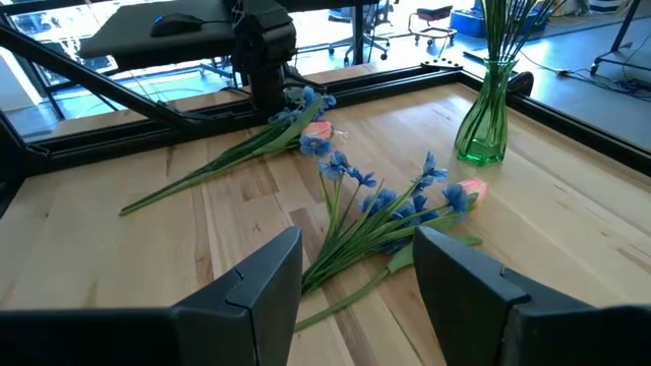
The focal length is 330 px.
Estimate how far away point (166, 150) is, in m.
0.488
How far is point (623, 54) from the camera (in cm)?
289.5
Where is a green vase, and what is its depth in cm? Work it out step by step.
Location: (480, 141)
Edges: (478, 164), (490, 61)
Span in pixels = √((490 - 478)² + (164 - 61)²) = 104 px
Real span ≈ 12.4 cm
Depth = focal length × real span / span in pixels = 330 × 12.4 / 104 = 39.3 cm
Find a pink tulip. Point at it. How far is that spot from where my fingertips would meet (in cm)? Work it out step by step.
Where the fingertips would meet: at (364, 240), depth ≈ 10.9 cm
Pink tulip: at (319, 127), depth ≈ 45.5 cm
Ahead = object depth - fingertip depth = 45.5 - 10.9 = 34.6 cm
Right of the fingertips ≈ -2.7 cm
Down from the fingertips ≈ -9.6 cm
Total distance = √(ahead² + right² + down²) = √(34.6² + (-2.7)² + (-9.6)²) = 36.0 cm
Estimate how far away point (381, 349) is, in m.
0.244
